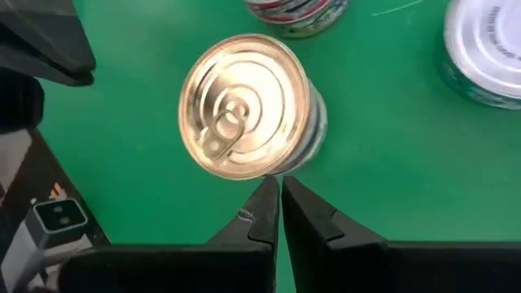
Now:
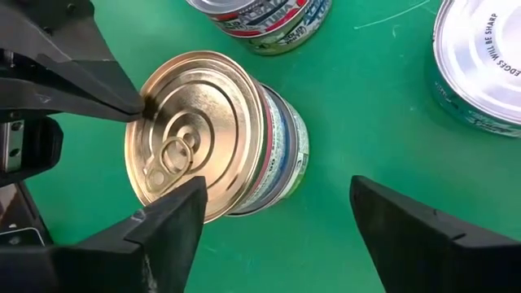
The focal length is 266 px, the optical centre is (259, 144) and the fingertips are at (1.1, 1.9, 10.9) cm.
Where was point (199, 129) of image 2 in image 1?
[248, 101]
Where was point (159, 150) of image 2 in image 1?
[212, 122]
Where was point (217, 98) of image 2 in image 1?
[264, 75]
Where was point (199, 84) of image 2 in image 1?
[247, 63]
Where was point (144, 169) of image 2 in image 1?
[200, 139]
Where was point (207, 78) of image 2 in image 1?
[254, 58]
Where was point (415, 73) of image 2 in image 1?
[426, 55]
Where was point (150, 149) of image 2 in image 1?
[202, 121]
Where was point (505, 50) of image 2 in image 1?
[505, 38]
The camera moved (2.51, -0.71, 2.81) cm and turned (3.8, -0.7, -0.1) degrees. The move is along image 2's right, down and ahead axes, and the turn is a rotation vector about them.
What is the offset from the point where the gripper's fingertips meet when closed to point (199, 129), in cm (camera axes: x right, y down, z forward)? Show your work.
Same point in image 1: (248, 101)
Lens distortion: small
Without the rotation = (248, 101) rotated by (-3.8, 0.7, 0.1) degrees = (251, 119)
Shift in x = 251 - 199 = 52 px
Pixels from centre = 251 - 259 = -8 px
Depth = (focal length * move right - pixels from centre * move ahead) / shift = (266 * 2.51 - (-8) * 2.81) / 52 = (667.66 - (-22.48)) / 52 = 690.14 / 52 = 13.3 cm
Right of the camera = (x - centre x) * depth / focal length = (199 - 259) * 13.3 / 266 = -3.0 cm
Down from the camera = (y - centre y) * depth / focal length = (129 - 144) * 13.3 / 266 = -0.8 cm
Offset = (right, down, depth) - fingertips = (-3.0, -0.8, 13.3) - (1.1, 1.9, 10.9) = (-4.1, -2.7, 2.4) cm
Would the fingertips close on that exact spot? no
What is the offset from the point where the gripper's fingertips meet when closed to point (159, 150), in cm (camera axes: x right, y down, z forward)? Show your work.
Same point in image 1: (212, 122)
Lens distortion: small
Without the rotation = (212, 122) rotated by (-3.8, 0.7, 0.1) degrees = (216, 140)
Shift in x = 216 - 159 = 57 px
Pixels from centre = 216 - 259 = -43 px
Depth = (focal length * move right - pixels from centre * move ahead) / shift = (266 * 2.51 - (-43) * 2.81) / 57 = (667.66 - (-120.83)) / 57 = 788.49 / 57 = 13.8 cm
Right of the camera = (x - centre x) * depth / focal length = (159 - 259) * 13.8 / 266 = -5.2 cm
Down from the camera = (y - centre y) * depth / focal length = (150 - 144) * 13.8 / 266 = 0.3 cm
Offset = (right, down, depth) - fingertips = (-5.2, 0.3, 13.8) - (1.1, 1.9, 10.9) = (-6.3, -1.6, 2.9) cm
Would the fingertips close on that exact spot? no
